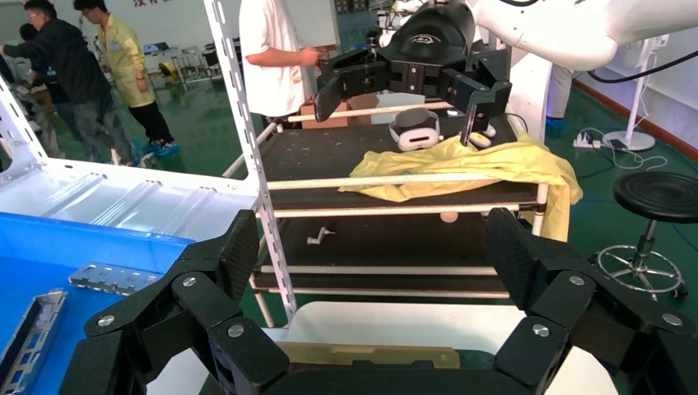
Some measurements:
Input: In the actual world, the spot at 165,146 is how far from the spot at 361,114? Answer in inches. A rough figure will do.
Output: About 113 in
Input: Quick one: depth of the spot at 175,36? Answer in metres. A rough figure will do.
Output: About 4.74 m
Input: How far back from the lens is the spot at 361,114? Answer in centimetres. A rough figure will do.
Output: About 165 cm
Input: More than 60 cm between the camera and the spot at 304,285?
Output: Yes
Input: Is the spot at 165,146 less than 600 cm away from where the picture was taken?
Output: Yes
